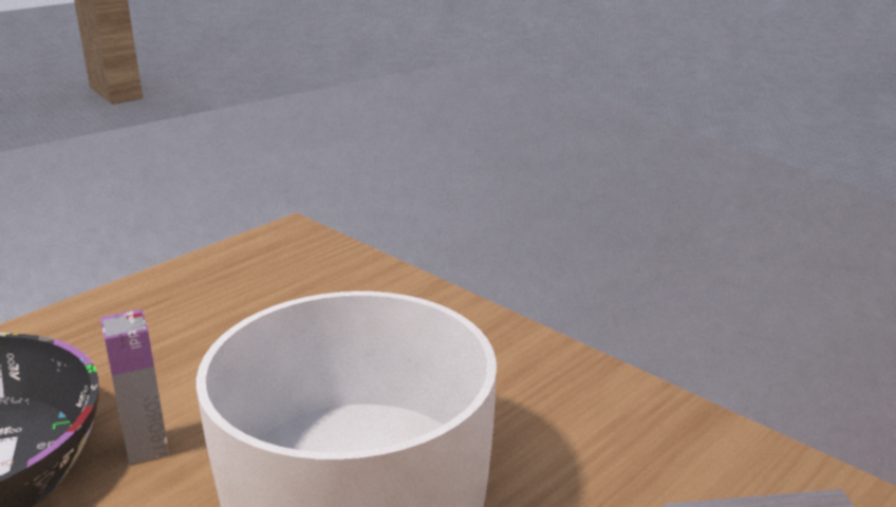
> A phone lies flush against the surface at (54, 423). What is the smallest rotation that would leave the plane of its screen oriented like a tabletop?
0 degrees
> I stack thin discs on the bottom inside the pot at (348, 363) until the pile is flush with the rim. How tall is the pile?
56 mm
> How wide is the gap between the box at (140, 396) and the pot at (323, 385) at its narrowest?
28 mm
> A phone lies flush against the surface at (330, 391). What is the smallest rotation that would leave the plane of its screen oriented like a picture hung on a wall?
4 degrees
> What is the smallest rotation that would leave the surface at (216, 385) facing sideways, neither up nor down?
1 degree
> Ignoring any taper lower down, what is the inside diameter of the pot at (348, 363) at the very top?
107 mm
